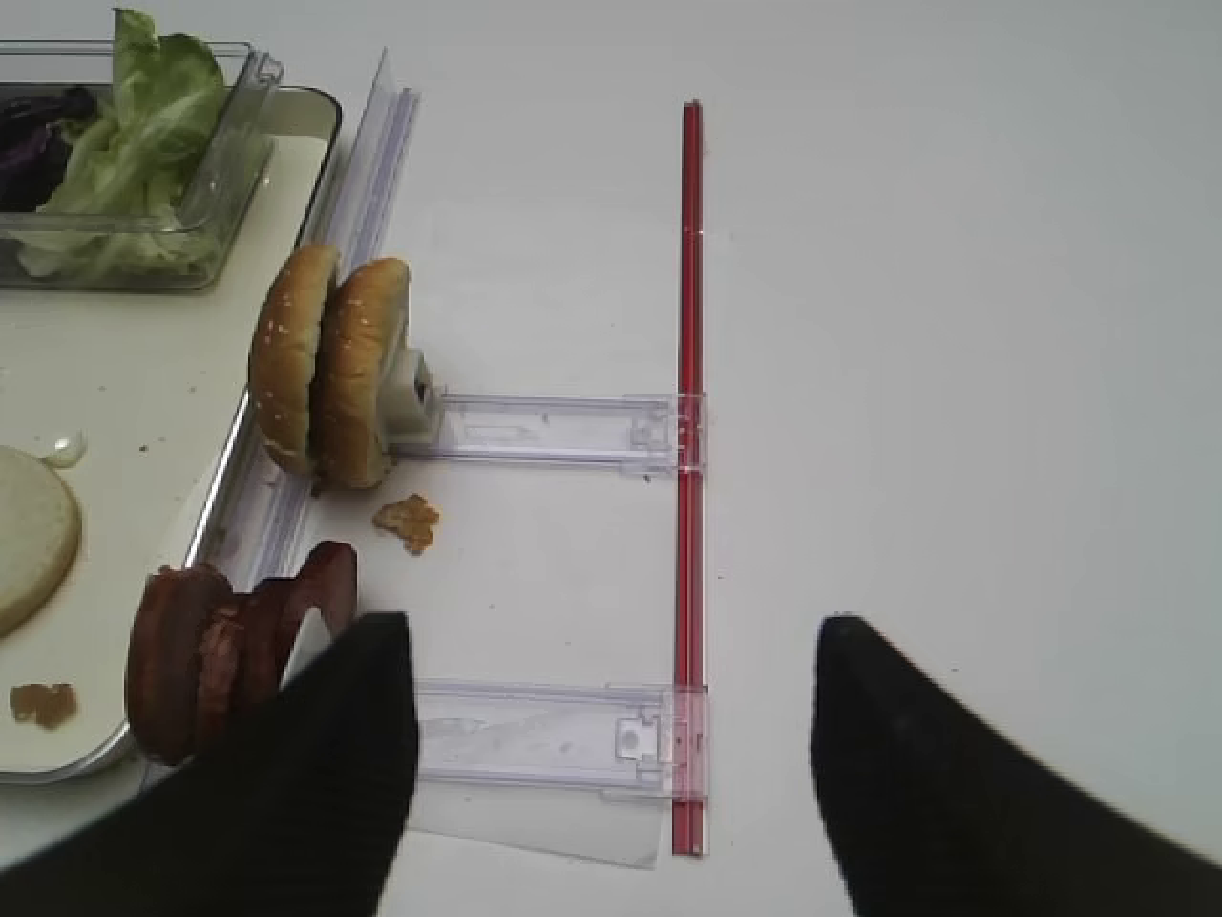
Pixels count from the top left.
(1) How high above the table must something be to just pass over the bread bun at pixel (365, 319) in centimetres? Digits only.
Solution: 7.9
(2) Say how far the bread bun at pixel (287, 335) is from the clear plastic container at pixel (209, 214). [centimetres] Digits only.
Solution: 16.0
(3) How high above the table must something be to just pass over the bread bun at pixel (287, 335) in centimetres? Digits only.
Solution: 9.7
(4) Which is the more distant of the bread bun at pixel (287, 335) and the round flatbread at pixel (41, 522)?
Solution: round flatbread
